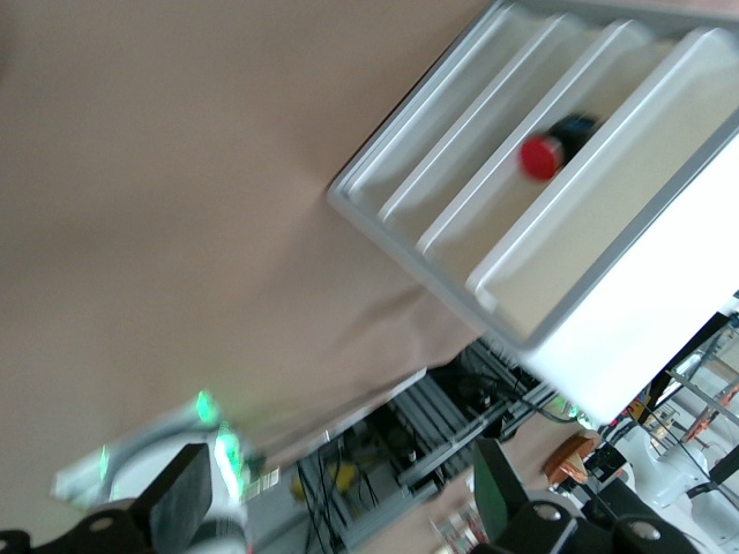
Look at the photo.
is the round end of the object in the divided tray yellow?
no, it's red
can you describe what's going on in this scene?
a white and grey divided tray sits on a plain beige-brown surface, with a dark, red-ended object in one of its slots. dark gripper parts show along the bottom edge, near some glowing green lights. metal framing, cables and white robot-like equipment are visible beyond the surface.
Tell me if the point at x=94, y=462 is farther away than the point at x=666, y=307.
Yep
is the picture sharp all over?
no, it's a bit soft, and the object in the tray looks blurry.
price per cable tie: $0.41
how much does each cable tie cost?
each cable tie costs $0.41.
